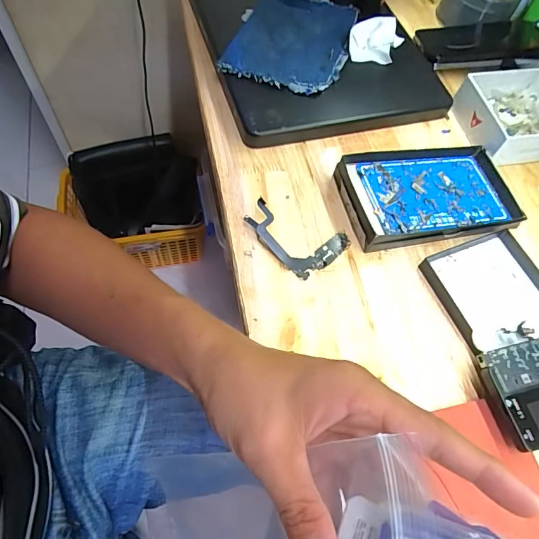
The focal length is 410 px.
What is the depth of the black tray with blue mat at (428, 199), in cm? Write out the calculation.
Opposite edges: (344, 206), (502, 179)
Real size ~ 16.6 cm
Size in the image = sqrt((502 - 344)**2 + (206 - 179)**2) = 160 px
Distance from the camera = focal length * real size / size in the image = 410 * 16.6 / 160 = 42.5 cm
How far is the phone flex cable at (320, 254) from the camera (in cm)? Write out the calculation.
Opposite edges: (243, 218), (336, 258)
Real size ~ 9.5 cm
Size in the image = sqrt((336 - 243)**2 + (258 - 218)**2) = 101 px
Distance from the camera = focal length * real size / size in the image = 410 * 9.5 / 101 = 38.6 cm
